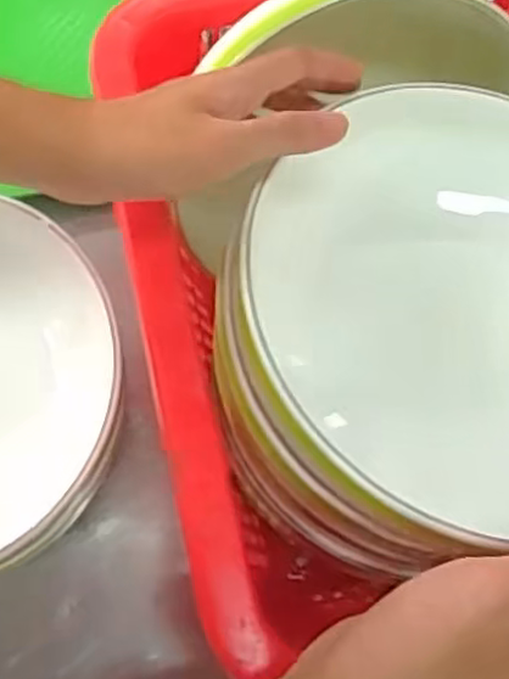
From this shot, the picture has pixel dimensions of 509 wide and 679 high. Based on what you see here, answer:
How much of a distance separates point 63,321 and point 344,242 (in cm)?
20.5

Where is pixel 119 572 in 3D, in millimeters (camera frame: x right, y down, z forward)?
(-92, 158, 553)

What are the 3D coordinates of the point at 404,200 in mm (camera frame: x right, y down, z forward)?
(85, -80, 452)

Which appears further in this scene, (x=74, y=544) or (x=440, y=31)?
(x=74, y=544)

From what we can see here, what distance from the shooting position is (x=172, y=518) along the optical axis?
0.565 meters

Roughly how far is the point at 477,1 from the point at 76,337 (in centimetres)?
32.8

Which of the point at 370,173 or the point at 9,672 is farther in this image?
the point at 9,672

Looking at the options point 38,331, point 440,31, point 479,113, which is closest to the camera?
point 479,113

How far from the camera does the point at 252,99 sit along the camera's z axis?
362 mm

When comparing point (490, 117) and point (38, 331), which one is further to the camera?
point (38, 331)

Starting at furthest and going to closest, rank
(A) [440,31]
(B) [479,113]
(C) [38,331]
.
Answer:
(C) [38,331] > (A) [440,31] > (B) [479,113]

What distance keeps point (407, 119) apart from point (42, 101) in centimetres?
20.8

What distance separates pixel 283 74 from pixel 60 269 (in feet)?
0.778

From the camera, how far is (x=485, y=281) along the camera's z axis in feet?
1.470

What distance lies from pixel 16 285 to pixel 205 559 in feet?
0.849

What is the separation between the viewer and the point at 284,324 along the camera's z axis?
17.77 inches

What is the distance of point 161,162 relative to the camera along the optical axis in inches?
13.12

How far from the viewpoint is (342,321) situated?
1.494 feet

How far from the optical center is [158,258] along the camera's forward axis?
0.421 m

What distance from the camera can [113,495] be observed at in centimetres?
57.8

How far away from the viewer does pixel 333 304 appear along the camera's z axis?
45.6cm

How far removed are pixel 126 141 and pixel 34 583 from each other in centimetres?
35.6

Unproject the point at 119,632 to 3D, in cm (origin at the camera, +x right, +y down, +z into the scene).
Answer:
(-8.8, 18.9, 53.1)
